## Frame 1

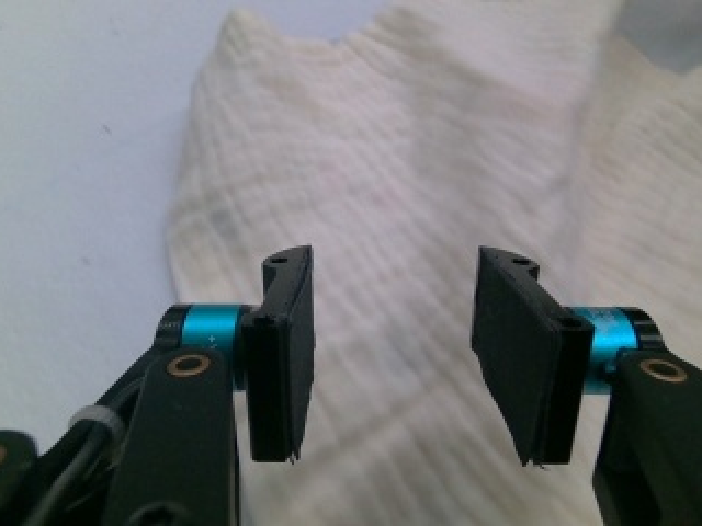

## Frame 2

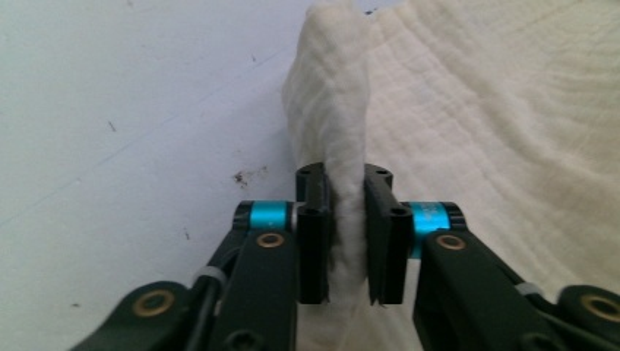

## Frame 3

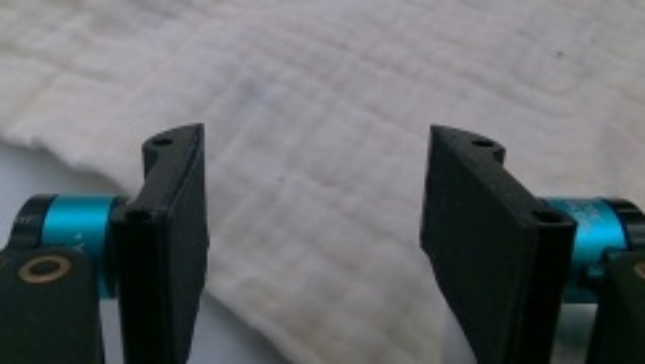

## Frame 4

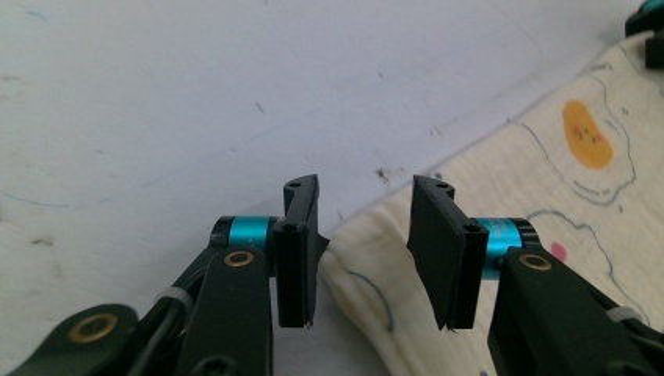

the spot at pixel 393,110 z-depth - 0.162 m
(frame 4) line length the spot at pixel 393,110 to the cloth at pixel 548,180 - 0.083 m
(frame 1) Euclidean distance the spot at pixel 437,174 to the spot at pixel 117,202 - 0.124 m
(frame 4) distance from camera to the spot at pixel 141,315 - 0.097 m
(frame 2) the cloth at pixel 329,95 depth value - 0.087 m
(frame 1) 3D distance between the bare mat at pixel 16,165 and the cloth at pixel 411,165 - 0.156 m
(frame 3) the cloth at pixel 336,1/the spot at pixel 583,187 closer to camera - the spot at pixel 583,187
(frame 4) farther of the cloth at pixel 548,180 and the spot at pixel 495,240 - the cloth at pixel 548,180
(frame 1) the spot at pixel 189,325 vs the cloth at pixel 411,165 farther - the cloth at pixel 411,165
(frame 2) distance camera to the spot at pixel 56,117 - 0.129 m
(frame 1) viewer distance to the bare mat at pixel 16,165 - 0.184 m
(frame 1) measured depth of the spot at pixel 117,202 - 0.177 m
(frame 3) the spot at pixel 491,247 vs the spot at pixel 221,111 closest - the spot at pixel 491,247
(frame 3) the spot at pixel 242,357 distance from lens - 0.117 m
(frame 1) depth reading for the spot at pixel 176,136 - 0.197 m
